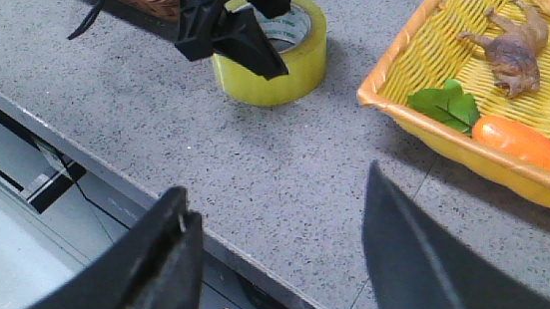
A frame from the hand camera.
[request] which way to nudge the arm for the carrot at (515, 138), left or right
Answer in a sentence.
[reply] Aligning the TCP with the carrot at (515, 138) requires a shift to the right.
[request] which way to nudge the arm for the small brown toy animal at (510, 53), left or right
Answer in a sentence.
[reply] Aligning the TCP with the small brown toy animal at (510, 53) requires a shift to the right.
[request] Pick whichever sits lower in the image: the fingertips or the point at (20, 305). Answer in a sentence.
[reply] In the image, the point at (20, 305) appears lower than the fingertips.
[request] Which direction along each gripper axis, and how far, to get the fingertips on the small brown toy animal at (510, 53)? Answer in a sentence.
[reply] The TCP reaches the small brown toy animal at (510, 53) after a tool-frame translation of 0.194 m right, 0.049 m down and 0.297 m forward.
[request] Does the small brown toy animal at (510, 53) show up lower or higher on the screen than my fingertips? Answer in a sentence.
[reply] In the image, the small brown toy animal at (510, 53) appears higher than the fingertips.
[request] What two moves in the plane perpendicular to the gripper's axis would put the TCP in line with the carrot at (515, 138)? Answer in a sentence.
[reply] To line the gripper up with the carrot at (515, 138) in its own frame, it should move 0.167 m right and 0.085 m down.
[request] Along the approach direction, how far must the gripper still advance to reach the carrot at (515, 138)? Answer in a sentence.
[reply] To be level with the carrot at (515, 138), the gripper must still advance 0.213 m.
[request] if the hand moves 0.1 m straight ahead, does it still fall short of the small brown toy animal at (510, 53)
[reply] yep
